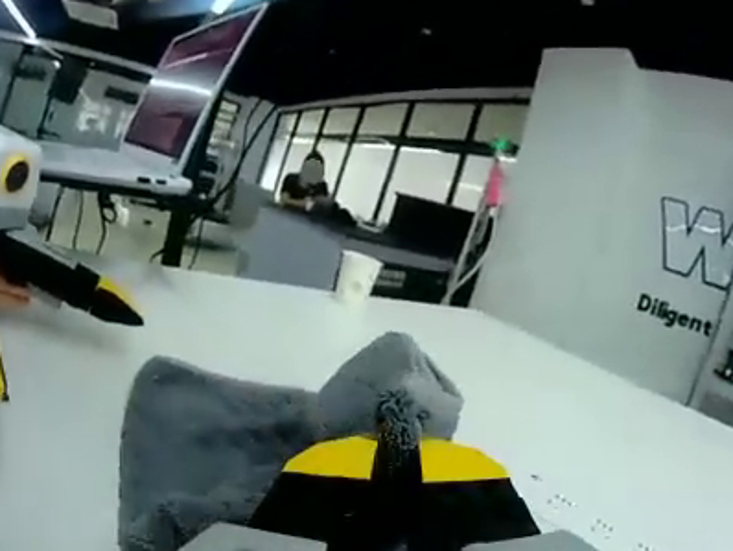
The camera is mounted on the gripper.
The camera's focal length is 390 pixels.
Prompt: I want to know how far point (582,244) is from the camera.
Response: 2270 millimetres

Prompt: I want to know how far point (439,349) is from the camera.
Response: 568 millimetres

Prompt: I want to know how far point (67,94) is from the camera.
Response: 3947 millimetres

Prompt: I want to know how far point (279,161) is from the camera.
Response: 6053 millimetres

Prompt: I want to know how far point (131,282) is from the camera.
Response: 418 millimetres

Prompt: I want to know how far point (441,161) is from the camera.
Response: 4056 millimetres

